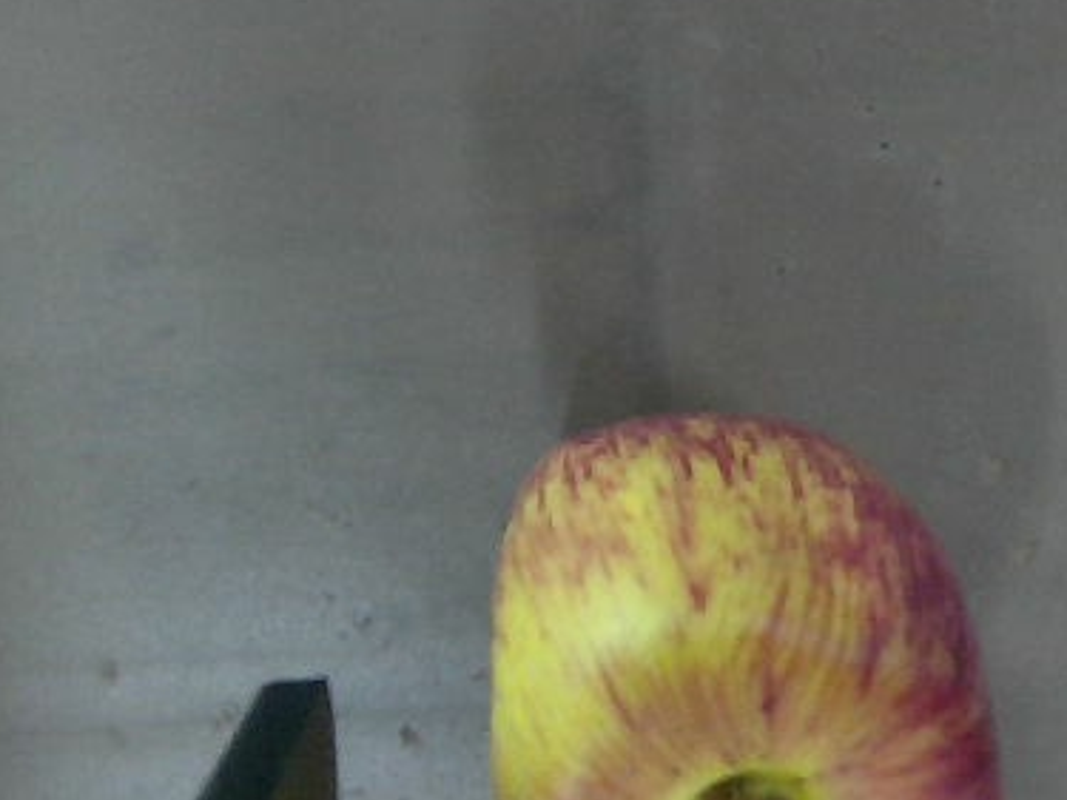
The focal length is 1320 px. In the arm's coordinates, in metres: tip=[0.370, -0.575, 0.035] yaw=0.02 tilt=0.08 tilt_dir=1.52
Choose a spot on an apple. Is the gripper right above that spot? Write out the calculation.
Apple: pixel (744, 716)
Going straight down, the gripper lands at: (729, 711)
Offset right in the picture ≈ 0.000 m
Offset up in the picture ≈ 0.010 m
Picture right, in the arm's axes = (cos(yaw), sin(yaw)) = (cos(0.02), sin(0.02)) = (1.000, 0.020)
Picture up, in the arm's axes = (-sin(yaw), cos(yaw)) = (-0.020, 1.000)
Move = offset right * picture right + offset up * picture up = 0.000 * (1.000, 0.020) + 0.010 * (-0.020, 1.000) = (0.000, 0.010) m
Goal = tip + move = (0.370, -0.575) + (0.000, 0.010) = (0.370, -0.565) m
Length of the move = sqrt(0.000^2 + 0.010^2) = 0.010 m
Lined up (within 0.02 m)? 0.010 < 0.02, so yes
